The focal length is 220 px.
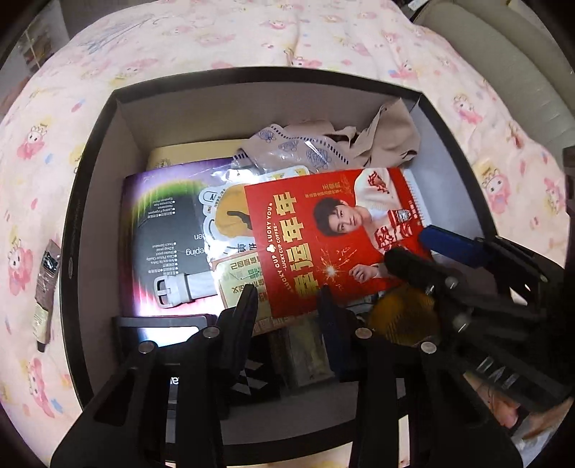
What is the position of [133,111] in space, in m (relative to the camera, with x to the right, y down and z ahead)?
(-0.143, -0.116, 0.147)

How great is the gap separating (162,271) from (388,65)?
0.56m

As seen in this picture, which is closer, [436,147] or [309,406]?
[309,406]

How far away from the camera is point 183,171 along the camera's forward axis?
0.17 metres

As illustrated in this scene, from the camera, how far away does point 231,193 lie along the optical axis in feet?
0.55

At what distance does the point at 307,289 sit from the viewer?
14.9 cm

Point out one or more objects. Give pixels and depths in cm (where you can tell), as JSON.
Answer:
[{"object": "flat red printed card packet", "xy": [323, 234], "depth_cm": 15.9}, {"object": "pink patterned bedspread", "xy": [216, 36]}]

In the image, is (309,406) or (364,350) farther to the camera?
(309,406)

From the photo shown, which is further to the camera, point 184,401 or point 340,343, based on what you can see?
point 340,343

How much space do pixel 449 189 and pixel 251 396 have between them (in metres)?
0.28

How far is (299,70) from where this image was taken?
0.509 feet

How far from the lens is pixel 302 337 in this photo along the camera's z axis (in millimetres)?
151

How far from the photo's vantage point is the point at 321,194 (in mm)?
168

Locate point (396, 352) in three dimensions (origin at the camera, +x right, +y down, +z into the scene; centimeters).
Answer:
(4.1, 4.3, 6.6)

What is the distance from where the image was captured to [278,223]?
0.522 feet

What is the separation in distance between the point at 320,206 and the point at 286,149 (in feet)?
0.19

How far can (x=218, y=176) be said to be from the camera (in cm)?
17.1

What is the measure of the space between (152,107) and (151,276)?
0.492ft
